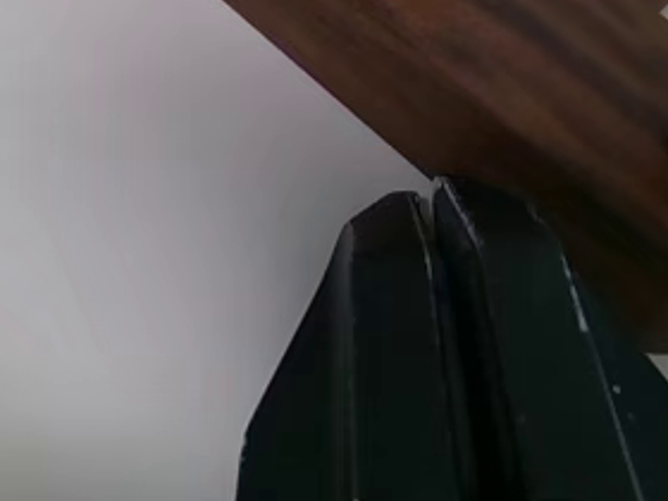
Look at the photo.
the spot at (199, 282) distance from lens (cm): 9.9
the spot at (199, 282)–the spot at (308, 3) distance (cm): 3.2
the spot at (521, 67) distance from viewpoint (cm): 9.9
the spot at (363, 32) camera distance (cm): 10.2
distance camera to the spot at (664, 285) (cm): 9.7
camera depth of the spot at (308, 3) (cm): 10.2
